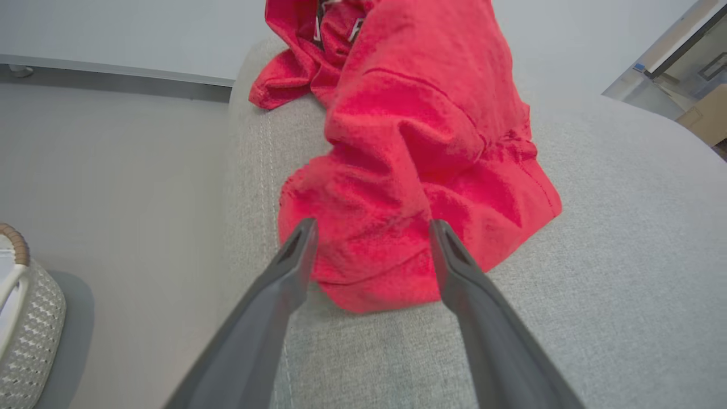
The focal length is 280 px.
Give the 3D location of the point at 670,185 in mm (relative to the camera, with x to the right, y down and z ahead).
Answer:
(401, -23, 345)

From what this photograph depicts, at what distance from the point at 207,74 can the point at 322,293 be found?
66.0cm

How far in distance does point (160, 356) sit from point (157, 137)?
43.8 centimetres

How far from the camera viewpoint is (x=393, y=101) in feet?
0.402

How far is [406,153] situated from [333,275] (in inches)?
2.44

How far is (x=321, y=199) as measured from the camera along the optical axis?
4.91 inches

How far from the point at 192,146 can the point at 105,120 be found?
0.184m

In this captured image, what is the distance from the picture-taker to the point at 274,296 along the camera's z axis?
7.4 centimetres

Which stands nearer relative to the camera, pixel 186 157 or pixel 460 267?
pixel 460 267

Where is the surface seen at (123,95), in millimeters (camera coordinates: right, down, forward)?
(-550, -250, 623)

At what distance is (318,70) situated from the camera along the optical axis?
23.9cm

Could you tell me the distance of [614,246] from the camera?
0.235 meters

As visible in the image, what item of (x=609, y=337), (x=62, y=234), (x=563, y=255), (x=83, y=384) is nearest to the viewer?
(x=609, y=337)

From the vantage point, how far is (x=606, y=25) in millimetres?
699

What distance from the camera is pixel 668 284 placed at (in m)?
0.231

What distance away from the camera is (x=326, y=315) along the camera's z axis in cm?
15.6

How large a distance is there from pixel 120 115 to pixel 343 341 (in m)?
0.726

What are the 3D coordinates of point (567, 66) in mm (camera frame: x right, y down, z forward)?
(591, -396, 785)

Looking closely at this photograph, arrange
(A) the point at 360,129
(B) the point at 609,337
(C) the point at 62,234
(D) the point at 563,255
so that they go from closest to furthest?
(A) the point at 360,129, (B) the point at 609,337, (D) the point at 563,255, (C) the point at 62,234

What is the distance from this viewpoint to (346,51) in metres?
0.217

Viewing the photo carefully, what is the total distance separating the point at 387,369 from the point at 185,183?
55.5cm

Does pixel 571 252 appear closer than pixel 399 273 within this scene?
No

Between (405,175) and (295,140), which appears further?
(295,140)
